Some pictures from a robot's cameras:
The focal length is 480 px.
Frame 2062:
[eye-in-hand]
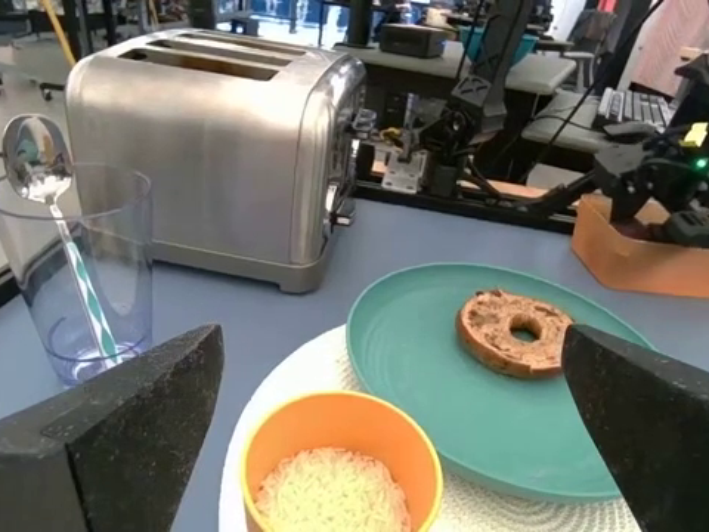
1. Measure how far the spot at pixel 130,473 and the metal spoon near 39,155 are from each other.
10.6 in
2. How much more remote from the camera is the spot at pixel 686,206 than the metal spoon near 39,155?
9.3 in
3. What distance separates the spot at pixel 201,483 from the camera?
11.2 in
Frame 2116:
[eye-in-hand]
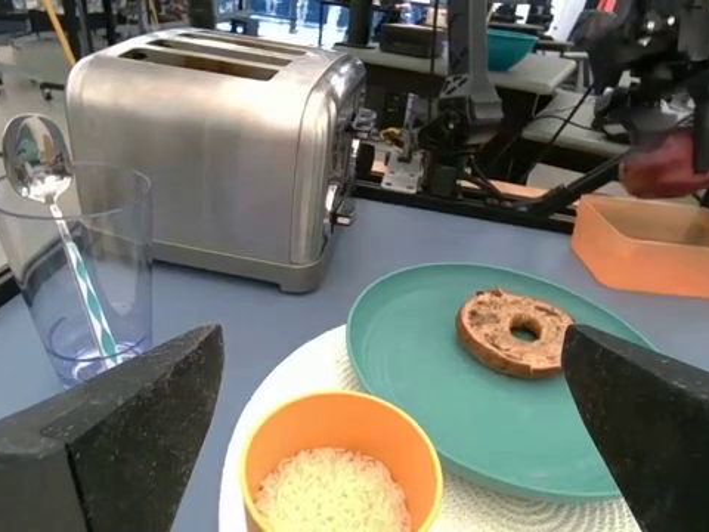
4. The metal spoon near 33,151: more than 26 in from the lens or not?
nope
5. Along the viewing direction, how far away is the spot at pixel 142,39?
18.0 in
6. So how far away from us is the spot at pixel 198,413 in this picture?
3.6 in
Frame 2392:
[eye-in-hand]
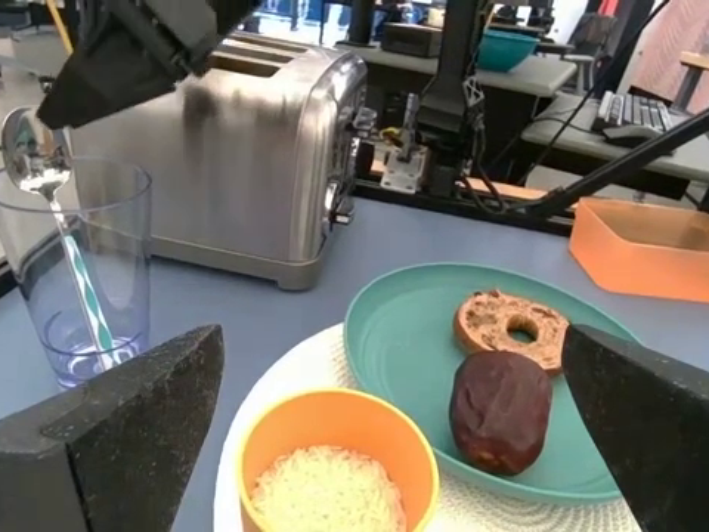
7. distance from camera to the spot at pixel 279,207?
16.7 in
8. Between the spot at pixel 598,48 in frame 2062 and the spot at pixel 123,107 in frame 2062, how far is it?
166.0 in
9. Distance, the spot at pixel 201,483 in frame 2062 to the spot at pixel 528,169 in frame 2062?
32.2 in
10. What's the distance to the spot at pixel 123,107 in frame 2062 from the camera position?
15.7 in
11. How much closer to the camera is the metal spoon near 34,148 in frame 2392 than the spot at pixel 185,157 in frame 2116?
5.5 in
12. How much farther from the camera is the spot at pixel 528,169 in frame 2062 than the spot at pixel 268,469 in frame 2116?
27.6 in
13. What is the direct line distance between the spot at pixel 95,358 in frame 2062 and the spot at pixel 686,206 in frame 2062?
22.5 in
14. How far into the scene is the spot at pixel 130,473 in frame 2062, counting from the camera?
2.7 in
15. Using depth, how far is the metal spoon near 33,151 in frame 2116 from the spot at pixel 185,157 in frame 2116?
5.9 in
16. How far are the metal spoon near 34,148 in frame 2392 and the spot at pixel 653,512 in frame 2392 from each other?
12.7 in
